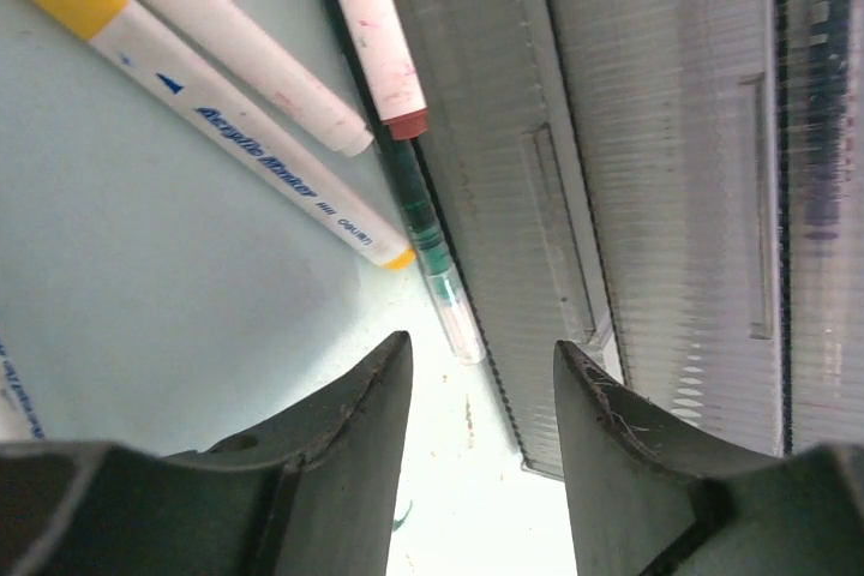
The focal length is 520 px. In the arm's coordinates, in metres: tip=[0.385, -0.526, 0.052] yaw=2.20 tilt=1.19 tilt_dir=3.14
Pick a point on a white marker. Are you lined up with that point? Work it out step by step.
White marker: pixel (117, 24)
Going straight down, the gripper lands at: (396, 342)
Gap right in the image ~ -0.080 m
Gap up in the image ~ 0.070 m
Image right, in the arm's axes = (cos(yaw), sin(yaw)) = (cos(2.20), sin(2.20)) = (-0.589, 0.808)
Image up, in the arm's axes = (-sin(yaw), cos(yaw)) = (-0.808, -0.589)
Move = gap right * image right + gap up * image up = -0.080 * (-0.589, 0.808) + 0.070 * (-0.808, -0.589) = (-0.009, -0.106) m
Goal = tip + move = (0.385, -0.526) + (-0.009, -0.106) = (0.376, -0.632) m
Distance to move = sqrt((-0.009)**2 + (-0.106)**2) = 0.106 m
Lined up (within 0.02 m)? 0.106 >= 0.02, so no
